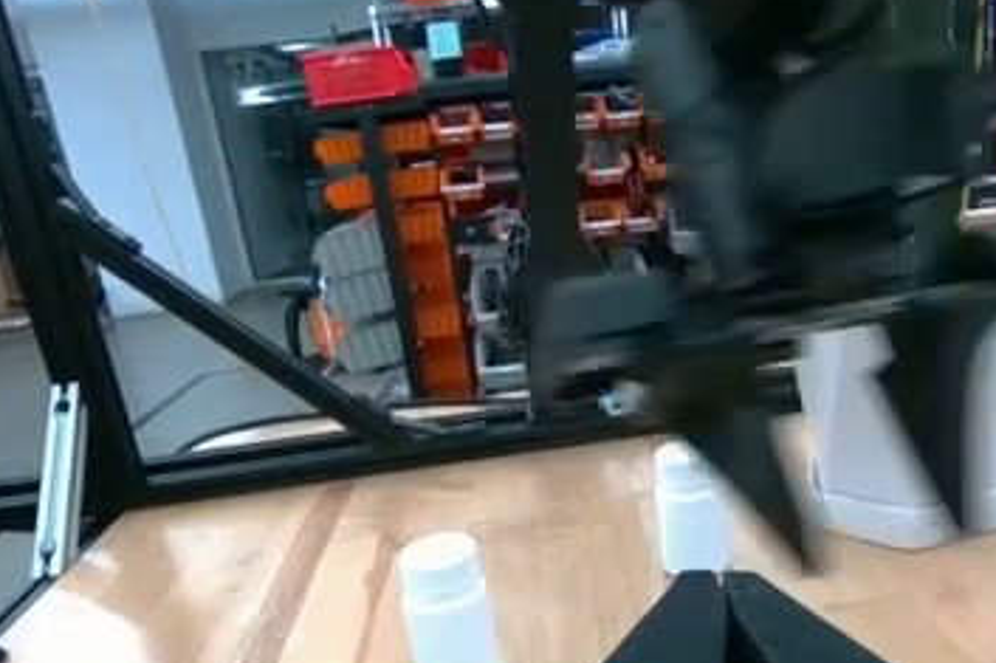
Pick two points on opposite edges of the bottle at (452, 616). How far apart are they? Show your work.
Physical span ≈ 3.8 cm
Edges: (408, 625), (491, 610)
Apparent span = √((491 - 408)² + (625 - 610)²) = 84 px
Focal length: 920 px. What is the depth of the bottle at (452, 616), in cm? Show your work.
Distance = focal length × physical span / apparent span = 920 × 3.8 / 84 = 41.6 cm
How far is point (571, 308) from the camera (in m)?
0.255
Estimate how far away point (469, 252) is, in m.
2.774
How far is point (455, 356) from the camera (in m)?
2.856
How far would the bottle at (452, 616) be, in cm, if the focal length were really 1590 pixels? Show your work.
Distance = focal length × physical span / apparent span = 1590 × 3.8 / 84 = 71.9 cm
